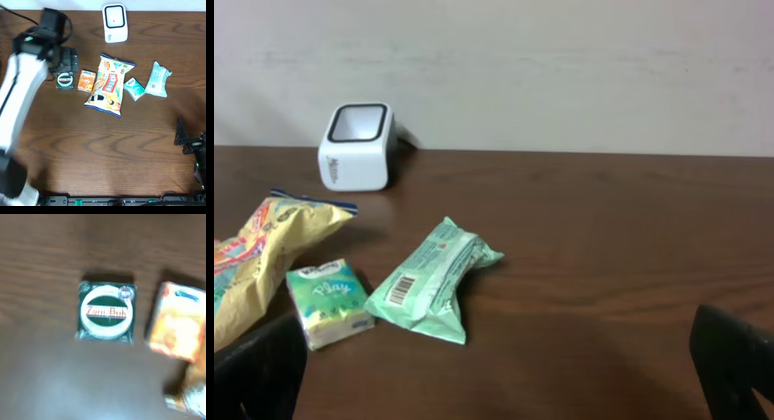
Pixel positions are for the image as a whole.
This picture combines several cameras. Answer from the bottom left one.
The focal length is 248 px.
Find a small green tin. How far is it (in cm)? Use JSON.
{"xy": [105, 311], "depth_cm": 26.7}
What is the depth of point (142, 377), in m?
0.291
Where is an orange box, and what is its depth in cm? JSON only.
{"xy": [178, 319], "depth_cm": 25.7}
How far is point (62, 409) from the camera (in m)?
0.296
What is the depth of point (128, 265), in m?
0.289
